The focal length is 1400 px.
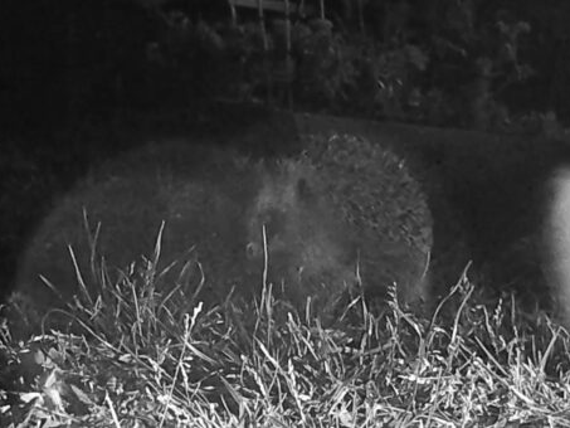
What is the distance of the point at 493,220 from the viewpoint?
5591 mm

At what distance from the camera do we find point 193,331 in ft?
12.8

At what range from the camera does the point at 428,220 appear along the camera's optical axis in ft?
18.0

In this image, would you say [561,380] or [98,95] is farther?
[98,95]

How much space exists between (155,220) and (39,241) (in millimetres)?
425

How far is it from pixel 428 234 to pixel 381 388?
179cm

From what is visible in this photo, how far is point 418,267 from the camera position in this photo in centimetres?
522

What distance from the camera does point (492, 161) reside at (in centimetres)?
575

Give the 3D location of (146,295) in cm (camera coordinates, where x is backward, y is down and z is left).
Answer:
(-407, 23, 40)

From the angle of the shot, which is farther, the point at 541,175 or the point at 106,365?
the point at 541,175

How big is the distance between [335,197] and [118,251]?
0.90 meters

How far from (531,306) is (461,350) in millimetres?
1032

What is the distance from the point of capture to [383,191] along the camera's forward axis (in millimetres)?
5461

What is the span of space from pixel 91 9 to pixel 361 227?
1.59m

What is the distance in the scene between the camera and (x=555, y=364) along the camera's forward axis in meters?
4.09

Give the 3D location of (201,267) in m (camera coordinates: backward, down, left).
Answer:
(-4.74, 0.18, 0.28)

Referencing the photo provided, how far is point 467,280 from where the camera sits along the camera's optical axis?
4.83 m

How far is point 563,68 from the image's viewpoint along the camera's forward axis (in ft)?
21.2

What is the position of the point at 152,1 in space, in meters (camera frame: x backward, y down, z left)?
(-6.09, -0.92, 0.57)

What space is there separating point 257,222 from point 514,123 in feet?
5.24

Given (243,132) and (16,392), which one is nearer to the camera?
(16,392)
